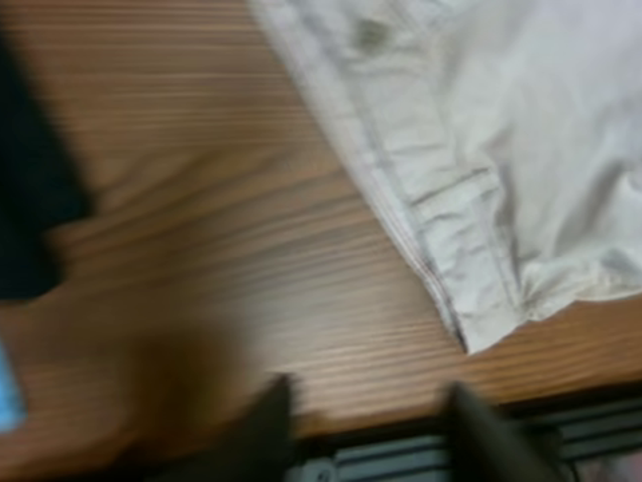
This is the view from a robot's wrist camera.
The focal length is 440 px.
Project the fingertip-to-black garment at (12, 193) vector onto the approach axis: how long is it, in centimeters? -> 12.6 centimetres
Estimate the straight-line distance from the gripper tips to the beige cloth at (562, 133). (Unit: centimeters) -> 24.2 centimetres
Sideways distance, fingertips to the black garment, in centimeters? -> Left 17.4 centimetres
